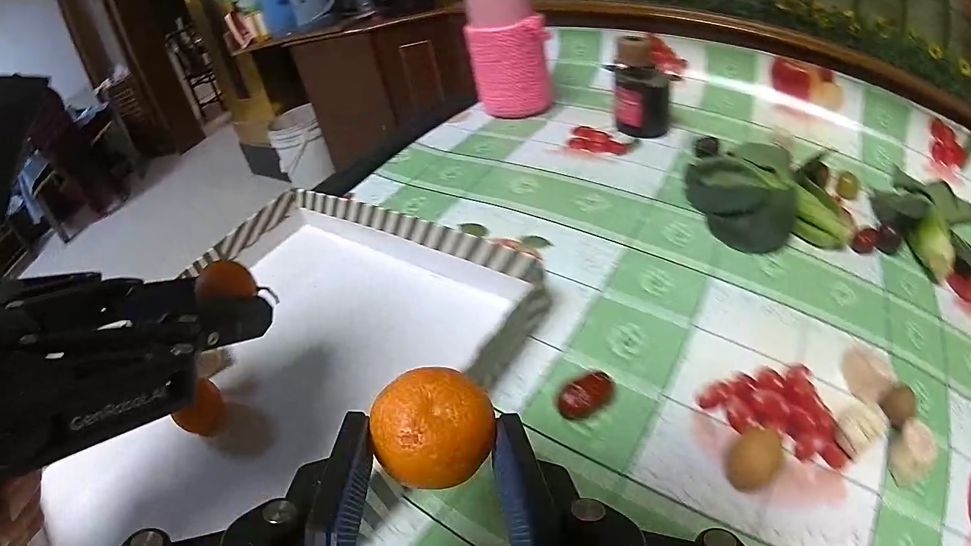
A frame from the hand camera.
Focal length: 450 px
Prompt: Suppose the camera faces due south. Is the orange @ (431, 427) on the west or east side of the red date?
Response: east

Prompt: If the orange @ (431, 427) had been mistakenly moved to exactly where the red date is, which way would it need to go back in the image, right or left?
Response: left

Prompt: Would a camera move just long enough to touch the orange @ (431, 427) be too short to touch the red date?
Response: yes

